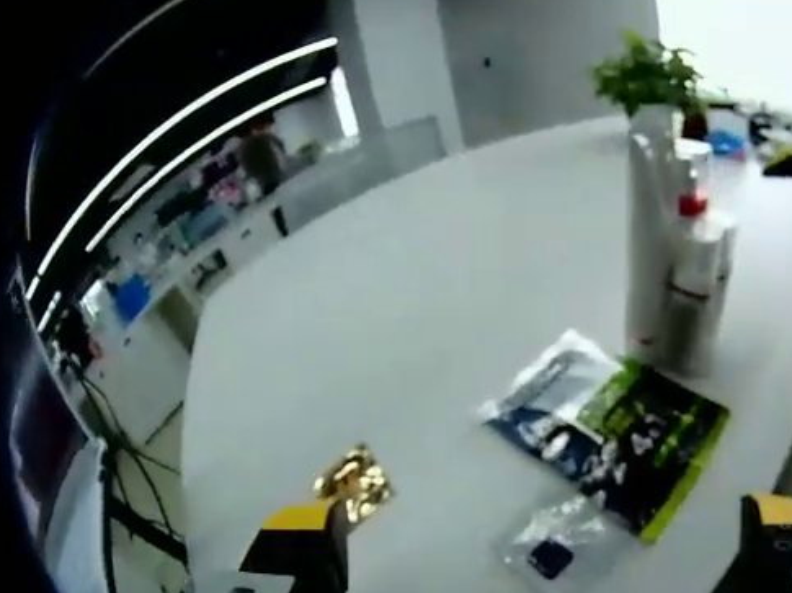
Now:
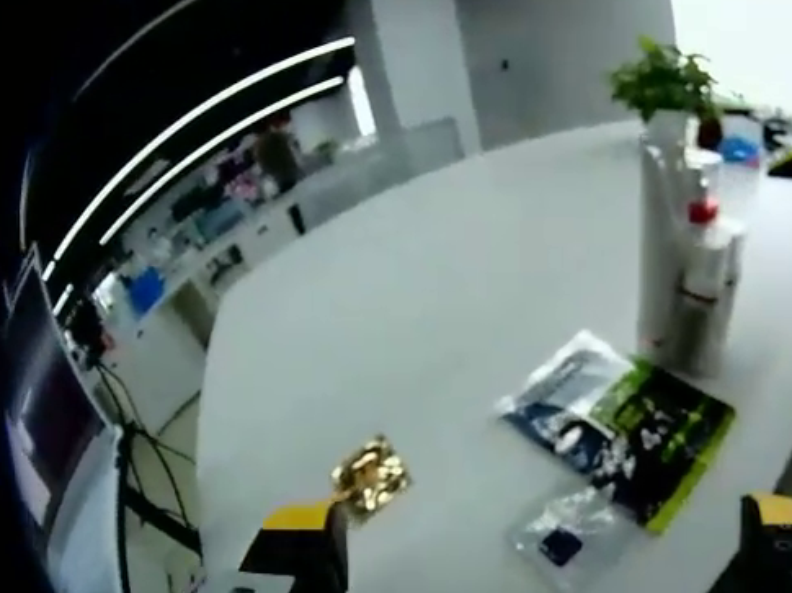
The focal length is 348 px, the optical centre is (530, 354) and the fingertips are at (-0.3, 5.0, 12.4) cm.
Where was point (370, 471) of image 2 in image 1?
[352, 481]
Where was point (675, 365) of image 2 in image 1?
[665, 363]
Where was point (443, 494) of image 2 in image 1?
[428, 503]
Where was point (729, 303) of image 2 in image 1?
[720, 298]
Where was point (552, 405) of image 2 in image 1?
[538, 410]
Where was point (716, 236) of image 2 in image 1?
[706, 229]
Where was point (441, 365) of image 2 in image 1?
[423, 368]
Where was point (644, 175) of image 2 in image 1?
[631, 167]
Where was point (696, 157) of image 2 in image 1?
[685, 148]
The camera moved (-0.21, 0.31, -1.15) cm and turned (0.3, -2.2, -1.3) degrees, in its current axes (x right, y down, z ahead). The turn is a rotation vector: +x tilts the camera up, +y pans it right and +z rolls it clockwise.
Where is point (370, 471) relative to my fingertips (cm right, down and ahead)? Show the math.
Same point in image 1: (352, 481)
Lens distortion: too large to triangulate
Estimated depth ≈ 25.2 cm
Right of the camera ≈ -13.1 cm
Down from the camera ≈ 9.6 cm
Offset = (right, down, depth) − fingertips = (-13.1, 9.6, 25.2) − (-0.3, 5.0, 12.4) = (-12.8, 4.6, 12.8) cm
Between the fingers? no
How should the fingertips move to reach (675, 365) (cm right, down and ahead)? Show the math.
Same point in image 1: (665, 363)
Lens distortion: small
Corrected for the turn = (665, 363) rotated by (-0.3, 2.2, 1.3) degrees = (680, 368)
Parallax in x = 680 − 675 = 5 px, too small to triangulate
Estimated depth ≈ 26.7 cm
Right of the camera ≈ 11.8 cm
Down from the camera ≈ 0.8 cm
Offset = (right, down, depth) − fingertips = (11.8, 0.8, 26.7) − (-0.3, 5.0, 12.4) = (12.1, -4.2, 14.3) cm
Between the fingers? no
